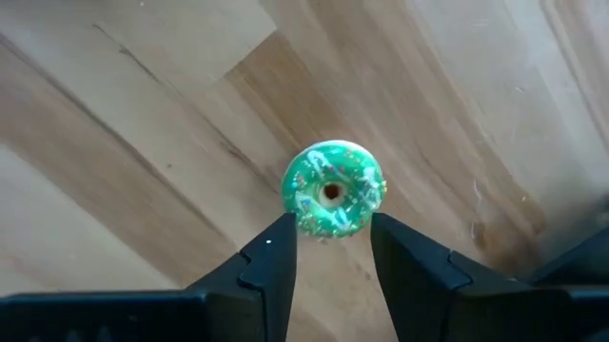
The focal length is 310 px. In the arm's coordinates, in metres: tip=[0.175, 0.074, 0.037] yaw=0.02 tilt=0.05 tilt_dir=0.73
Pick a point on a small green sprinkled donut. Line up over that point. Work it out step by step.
Small green sprinkled donut: at (333, 184)
Spot straight below the gripper: (330, 187)
Error right in the picture: about 0.002 m
Error up in the picture: about 0.001 m
Picture right, in the arm's axes = (cos(yaw), sin(yaw)) = (cos(0.02), sin(0.02)) = (1.000, 0.020)
Picture up, in the arm's axes = (-sin(yaw), cos(yaw)) = (-0.020, 1.000)
Move = error right * picture right + error up * picture up = 0.002 * (1.000, 0.020) + 0.001 * (-0.020, 1.000) = (0.002, 0.001) m
New position = tip + move = (0.175, 0.074) + (0.002, 0.001) = (0.177, 0.075) m
Distance to move = sqrt(0.002^2 + 0.001^2) = 0.002 m
Lined up before moving (within 0.02 m)? 0.002 < 0.02, so yes
